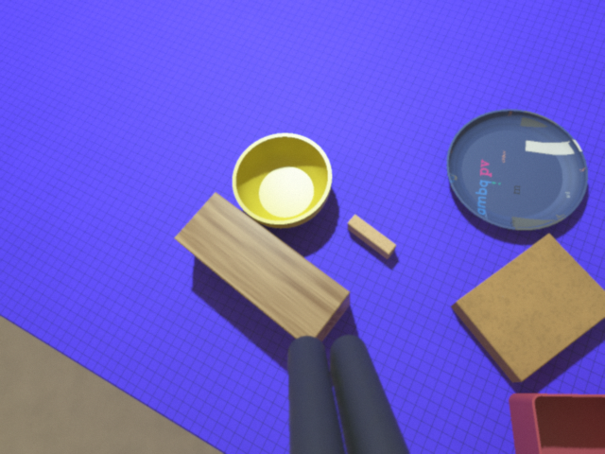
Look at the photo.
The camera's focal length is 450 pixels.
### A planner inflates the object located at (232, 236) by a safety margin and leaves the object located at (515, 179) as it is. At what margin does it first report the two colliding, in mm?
145

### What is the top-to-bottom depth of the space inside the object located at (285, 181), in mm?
35

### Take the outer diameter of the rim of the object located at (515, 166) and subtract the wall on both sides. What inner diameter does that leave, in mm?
129

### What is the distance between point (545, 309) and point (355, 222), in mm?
182

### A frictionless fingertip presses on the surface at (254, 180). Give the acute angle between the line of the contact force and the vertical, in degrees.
44

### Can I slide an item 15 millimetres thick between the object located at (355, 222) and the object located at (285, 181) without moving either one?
yes

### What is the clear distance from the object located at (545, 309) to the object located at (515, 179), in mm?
8

